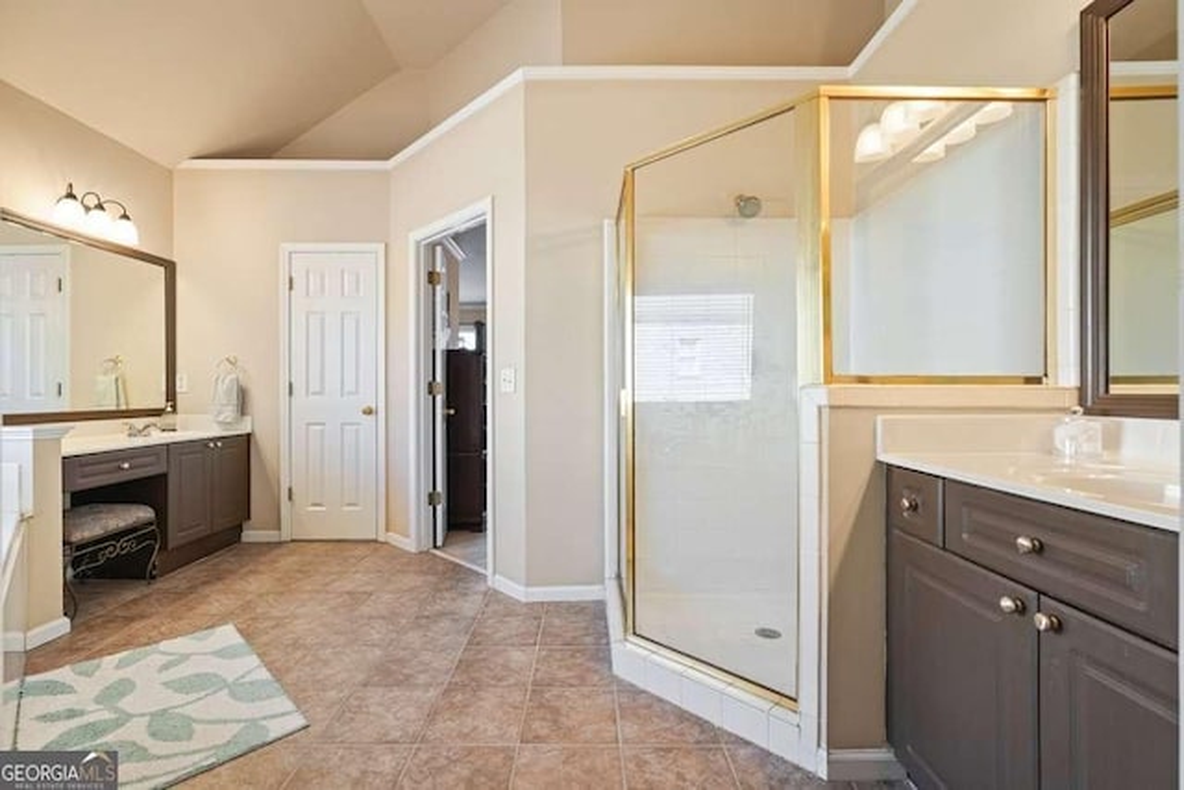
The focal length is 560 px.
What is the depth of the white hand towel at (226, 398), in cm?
369.3
